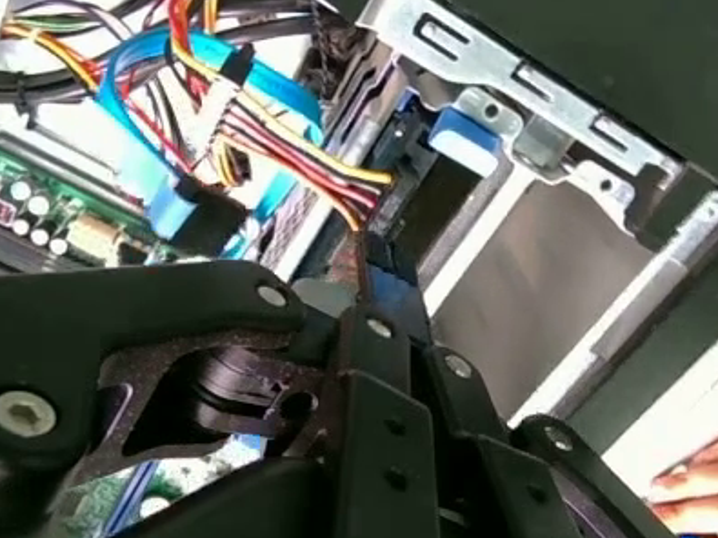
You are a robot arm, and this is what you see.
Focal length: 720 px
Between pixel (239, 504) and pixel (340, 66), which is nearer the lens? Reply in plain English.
Pixel (239, 504).
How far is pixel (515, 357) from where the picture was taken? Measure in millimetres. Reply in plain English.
Roughly 270 mm.
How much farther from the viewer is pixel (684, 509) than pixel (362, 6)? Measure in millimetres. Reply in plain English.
254 mm, approximately.
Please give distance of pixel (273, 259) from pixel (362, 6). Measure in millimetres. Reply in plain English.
About 89 mm, straight-line.
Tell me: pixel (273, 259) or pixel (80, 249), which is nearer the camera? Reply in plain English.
Pixel (273, 259) is closer to the camera.
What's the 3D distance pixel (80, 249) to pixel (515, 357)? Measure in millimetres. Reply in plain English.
Approximately 203 mm.
